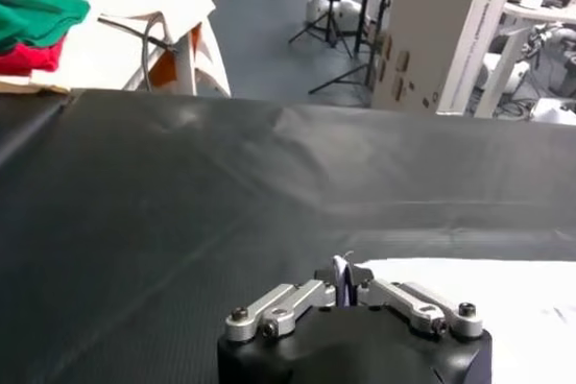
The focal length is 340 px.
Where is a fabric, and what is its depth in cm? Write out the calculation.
Location: (26, 58)
Edges: (28, 46), (31, 72)
Apparent size = √((31 − 28)² + (72 − 46)²) = 26 px
Real size ≈ 2.5 cm
Depth = focal length × real size ÷ apparent size = 340 × 2.5 ÷ 26 = 32.7 cm
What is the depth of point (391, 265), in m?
0.24
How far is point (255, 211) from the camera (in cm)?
26.1
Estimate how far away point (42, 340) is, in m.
0.17
